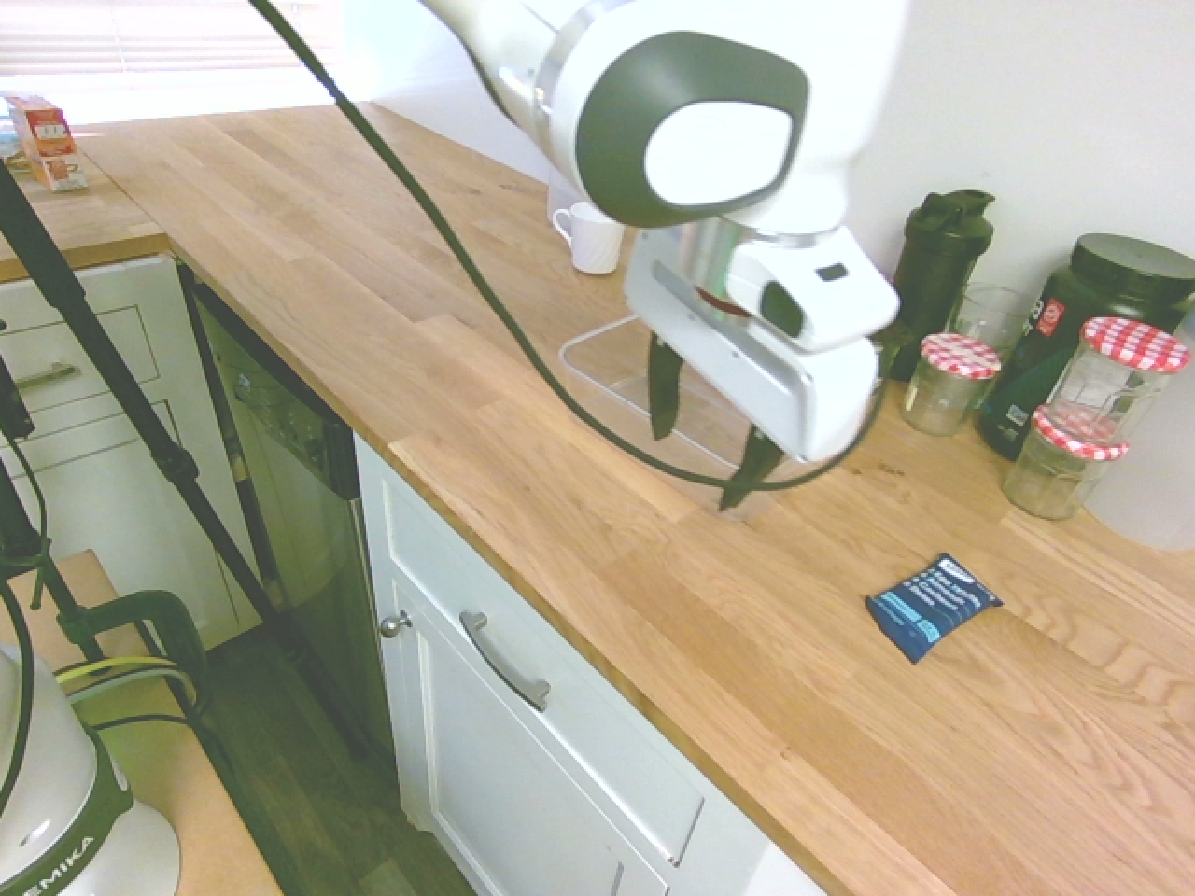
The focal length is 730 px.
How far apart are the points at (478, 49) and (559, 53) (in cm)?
6.8
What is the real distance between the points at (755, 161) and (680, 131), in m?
0.042
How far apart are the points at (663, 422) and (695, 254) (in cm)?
17.9
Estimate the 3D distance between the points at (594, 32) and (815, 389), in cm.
20.8
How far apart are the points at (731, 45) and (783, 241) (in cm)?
11.2
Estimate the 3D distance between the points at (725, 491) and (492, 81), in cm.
30.1
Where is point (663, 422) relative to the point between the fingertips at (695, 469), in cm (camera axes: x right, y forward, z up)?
-2.4, 0.8, 3.6
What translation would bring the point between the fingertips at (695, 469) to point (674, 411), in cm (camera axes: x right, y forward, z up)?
-1.5, 0.7, 4.5
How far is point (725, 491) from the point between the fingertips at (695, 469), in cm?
4.9
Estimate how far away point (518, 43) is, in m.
0.357
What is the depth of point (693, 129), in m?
0.302
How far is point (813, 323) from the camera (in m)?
0.376
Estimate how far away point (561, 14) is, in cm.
33.5
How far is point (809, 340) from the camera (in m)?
0.381
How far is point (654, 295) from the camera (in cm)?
50.9
